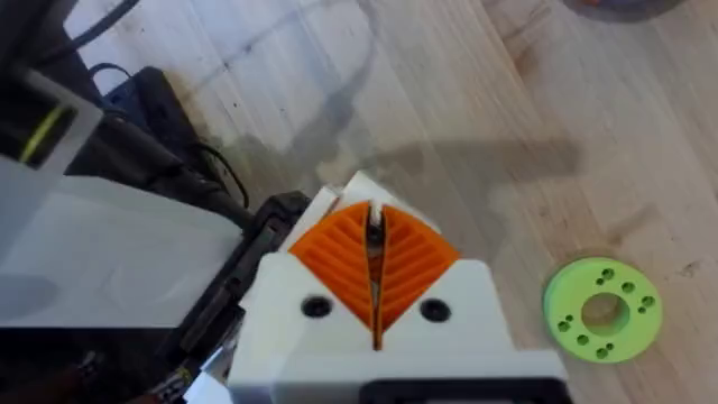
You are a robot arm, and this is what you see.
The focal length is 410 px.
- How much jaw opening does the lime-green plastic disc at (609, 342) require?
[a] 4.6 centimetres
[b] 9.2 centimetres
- [b]
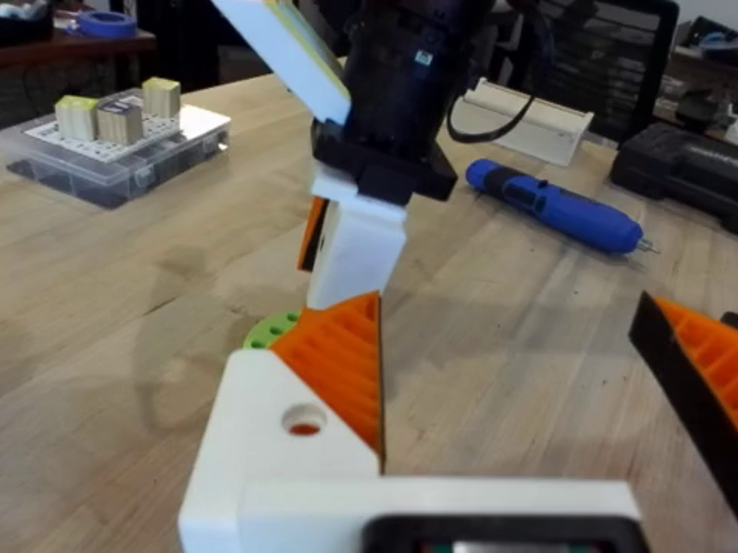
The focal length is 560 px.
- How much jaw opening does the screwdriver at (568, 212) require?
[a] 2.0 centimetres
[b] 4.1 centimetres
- [b]
